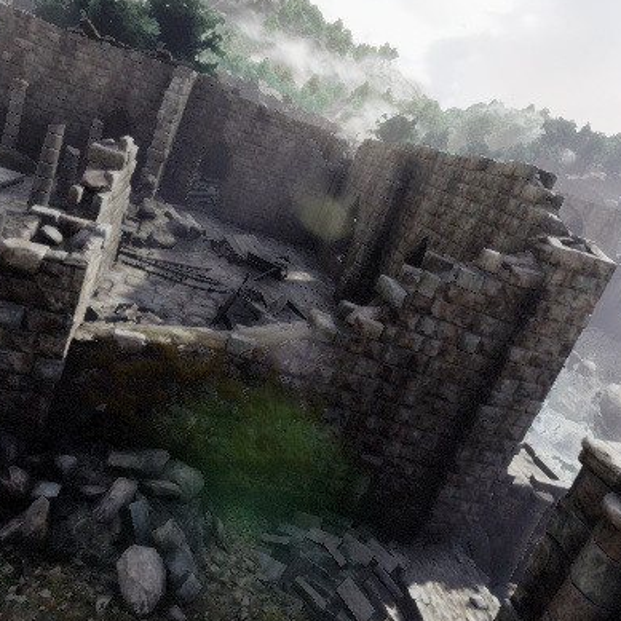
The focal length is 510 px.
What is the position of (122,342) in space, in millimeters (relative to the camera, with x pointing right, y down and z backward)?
(-3482, 555, -9517)

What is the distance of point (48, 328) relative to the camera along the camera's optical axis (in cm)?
884

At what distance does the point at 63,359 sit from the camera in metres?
9.14

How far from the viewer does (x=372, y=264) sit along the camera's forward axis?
19864 mm

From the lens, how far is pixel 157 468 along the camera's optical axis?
10.1 metres

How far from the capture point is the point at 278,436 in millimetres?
10890

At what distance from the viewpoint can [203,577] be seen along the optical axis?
9.26m

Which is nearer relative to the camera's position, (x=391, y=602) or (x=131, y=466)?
(x=131, y=466)

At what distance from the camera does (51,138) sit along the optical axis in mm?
16741

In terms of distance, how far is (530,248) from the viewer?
36.0 feet

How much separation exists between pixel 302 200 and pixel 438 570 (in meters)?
21.3

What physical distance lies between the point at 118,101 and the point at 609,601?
27.3 metres

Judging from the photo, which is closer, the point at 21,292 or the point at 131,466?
the point at 21,292

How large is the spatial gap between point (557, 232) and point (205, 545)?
9.67 metres

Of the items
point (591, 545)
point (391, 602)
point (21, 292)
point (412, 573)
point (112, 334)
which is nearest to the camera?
point (591, 545)

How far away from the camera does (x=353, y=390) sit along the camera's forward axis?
35.6ft

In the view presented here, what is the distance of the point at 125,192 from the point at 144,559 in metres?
9.32

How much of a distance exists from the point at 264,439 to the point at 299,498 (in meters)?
1.80

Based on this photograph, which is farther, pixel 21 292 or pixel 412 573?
pixel 412 573

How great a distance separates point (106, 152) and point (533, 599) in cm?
1129

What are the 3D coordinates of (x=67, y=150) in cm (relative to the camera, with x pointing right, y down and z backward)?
(-976, -647, -2009)

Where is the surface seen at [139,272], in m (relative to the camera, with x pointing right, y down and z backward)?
(-5.45, -1.28, -16.25)

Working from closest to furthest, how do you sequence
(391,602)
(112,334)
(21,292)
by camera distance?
(21,292)
(112,334)
(391,602)
